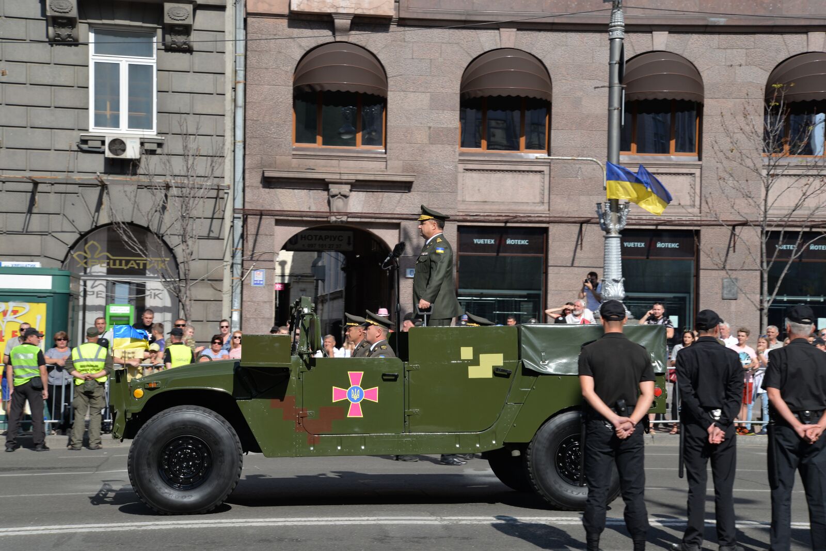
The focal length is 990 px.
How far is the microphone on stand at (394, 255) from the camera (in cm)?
1171.9
